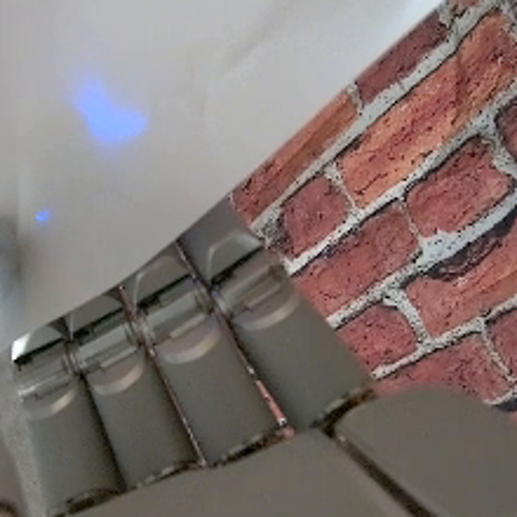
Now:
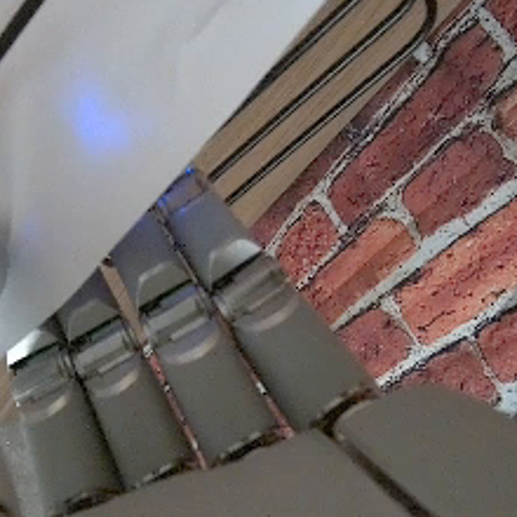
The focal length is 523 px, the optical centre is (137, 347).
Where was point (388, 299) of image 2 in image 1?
[331, 167]
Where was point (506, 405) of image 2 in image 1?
[425, 257]
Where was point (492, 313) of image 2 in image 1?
[420, 174]
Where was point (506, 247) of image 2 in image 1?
[435, 109]
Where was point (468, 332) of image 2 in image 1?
[399, 193]
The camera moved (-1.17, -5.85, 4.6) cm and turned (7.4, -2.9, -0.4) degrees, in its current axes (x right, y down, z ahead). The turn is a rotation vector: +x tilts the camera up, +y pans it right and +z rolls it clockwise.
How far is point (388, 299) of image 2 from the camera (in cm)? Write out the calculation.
Match in image 1: (331, 167)
Lens distortion: small, but non-square pixels can throw off triangulation
Depth by eye ≈ 51.4 cm
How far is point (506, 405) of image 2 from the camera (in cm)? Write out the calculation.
Match in image 1: (425, 257)
Lens distortion: small, but non-square pixels can throw off triangulation
Depth by eye ≈ 43.9 cm
